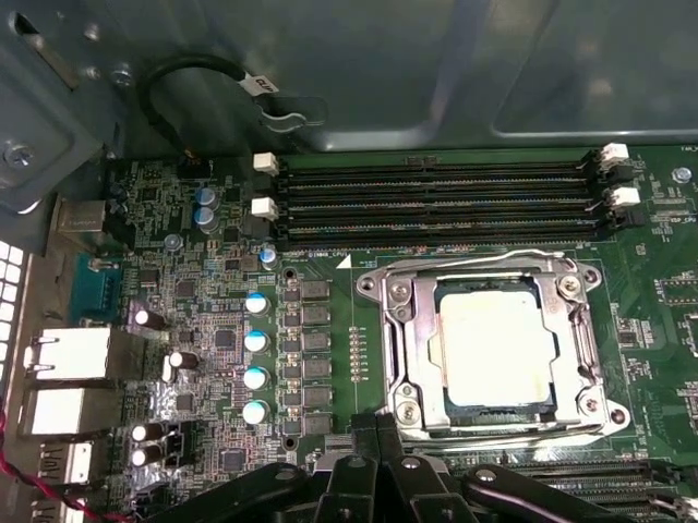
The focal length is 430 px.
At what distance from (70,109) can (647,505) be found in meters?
0.23

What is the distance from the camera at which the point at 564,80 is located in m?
0.16

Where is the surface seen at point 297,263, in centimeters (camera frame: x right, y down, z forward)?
(-2.1, -0.1, 18.2)

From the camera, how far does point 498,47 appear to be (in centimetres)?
14.3

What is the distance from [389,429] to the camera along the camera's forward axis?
0.446 feet

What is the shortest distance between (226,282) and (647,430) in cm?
17.5

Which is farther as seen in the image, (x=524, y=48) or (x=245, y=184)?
(x=245, y=184)

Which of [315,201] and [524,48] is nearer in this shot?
[524,48]

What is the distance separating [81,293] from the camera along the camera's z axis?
0.17 m

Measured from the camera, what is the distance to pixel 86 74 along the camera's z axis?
13.2 centimetres

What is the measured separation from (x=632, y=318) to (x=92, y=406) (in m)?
0.21

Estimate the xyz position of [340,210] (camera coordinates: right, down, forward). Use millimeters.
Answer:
(-3, -24, 187)

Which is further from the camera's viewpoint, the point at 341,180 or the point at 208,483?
the point at 341,180

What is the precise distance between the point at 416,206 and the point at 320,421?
3.80 inches

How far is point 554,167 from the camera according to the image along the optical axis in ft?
0.63

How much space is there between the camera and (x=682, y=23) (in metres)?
0.14

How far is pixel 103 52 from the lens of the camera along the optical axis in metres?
0.13

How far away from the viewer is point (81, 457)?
146 mm

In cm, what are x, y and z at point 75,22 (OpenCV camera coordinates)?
(-7.7, -6.9, 12.2)

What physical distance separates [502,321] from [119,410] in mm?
150

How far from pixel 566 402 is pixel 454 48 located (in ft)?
0.44
